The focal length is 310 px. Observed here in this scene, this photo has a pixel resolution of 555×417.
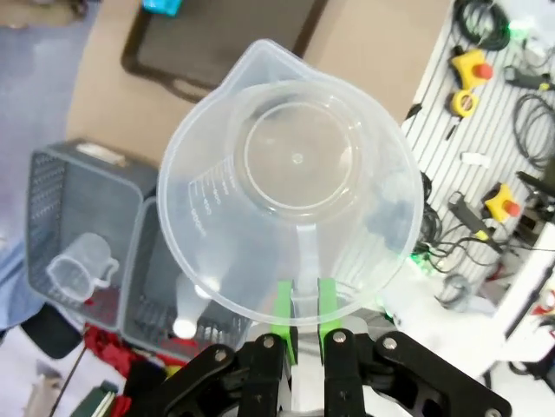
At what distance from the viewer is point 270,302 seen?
0.124 meters

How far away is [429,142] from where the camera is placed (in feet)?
2.250

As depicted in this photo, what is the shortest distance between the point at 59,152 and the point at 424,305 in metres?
0.747

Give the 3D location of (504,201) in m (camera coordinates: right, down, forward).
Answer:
(0.598, -0.031, 0.692)

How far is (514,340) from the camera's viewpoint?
844mm

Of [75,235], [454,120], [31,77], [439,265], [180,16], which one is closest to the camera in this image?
[180,16]

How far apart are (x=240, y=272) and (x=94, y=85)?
531 millimetres

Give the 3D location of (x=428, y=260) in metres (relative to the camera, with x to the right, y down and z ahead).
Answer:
(0.378, 0.118, 0.734)

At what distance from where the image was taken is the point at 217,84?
1.604 feet

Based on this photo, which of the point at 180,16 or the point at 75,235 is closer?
the point at 180,16

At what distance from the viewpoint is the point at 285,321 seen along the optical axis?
0.112 metres

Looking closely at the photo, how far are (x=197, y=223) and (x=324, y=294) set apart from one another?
0.195 feet

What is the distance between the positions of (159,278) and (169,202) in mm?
570

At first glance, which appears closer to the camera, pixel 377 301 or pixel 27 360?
pixel 377 301

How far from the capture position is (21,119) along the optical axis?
4.232 feet

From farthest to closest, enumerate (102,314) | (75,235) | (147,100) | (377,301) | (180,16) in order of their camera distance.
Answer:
(377,301), (75,235), (102,314), (147,100), (180,16)

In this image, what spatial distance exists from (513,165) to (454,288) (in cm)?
41.5

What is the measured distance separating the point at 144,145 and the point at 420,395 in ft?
1.828

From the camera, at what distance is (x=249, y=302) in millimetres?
120

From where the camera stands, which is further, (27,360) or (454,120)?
(27,360)

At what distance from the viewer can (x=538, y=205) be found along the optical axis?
0.757 meters

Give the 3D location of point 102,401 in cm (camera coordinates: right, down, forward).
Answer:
(-76.0, 80.7, 102.6)

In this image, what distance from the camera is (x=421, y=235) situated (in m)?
0.752
